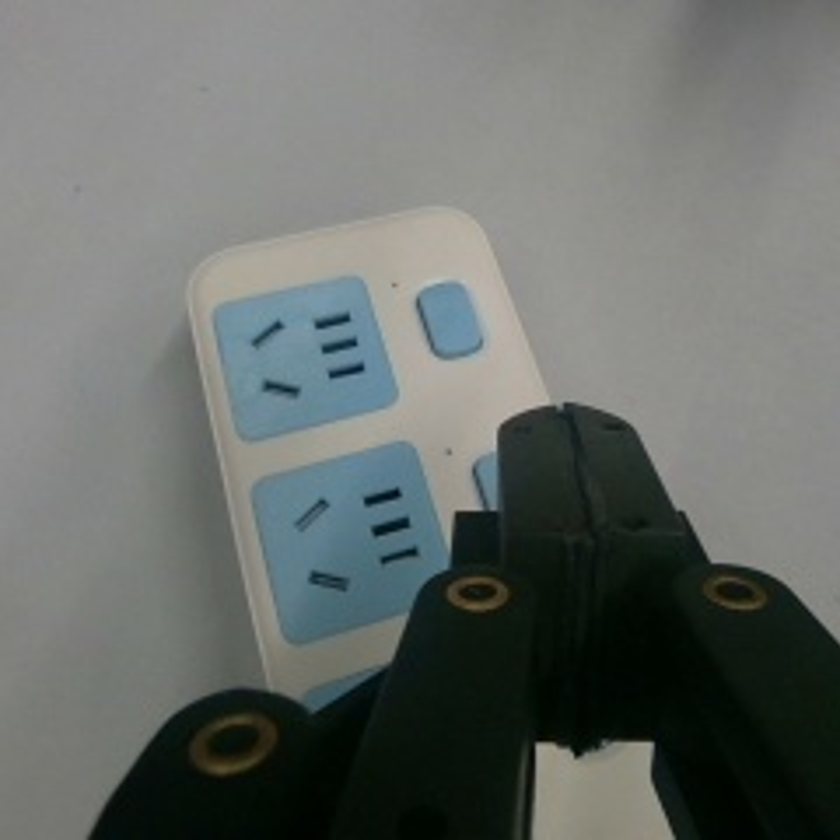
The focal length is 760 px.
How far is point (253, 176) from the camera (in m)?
0.22
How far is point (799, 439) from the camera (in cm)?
19.8
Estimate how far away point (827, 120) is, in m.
0.24
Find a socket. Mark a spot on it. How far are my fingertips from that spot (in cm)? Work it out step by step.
Where the fingertips would meet: at (555, 470), depth ≈ 11.4 cm
Socket: at (306, 369), depth ≈ 16.3 cm
Ahead = object depth − fingertip depth = 16.3 − 11.4 = 4.9 cm
Right of the fingertips ≈ -4.9 cm
Down from the fingertips ≈ -1.8 cm
Distance = √(ahead² + right² + down²) = √(4.9² + (-4.9)² + (-1.8)²) = 7.2 cm
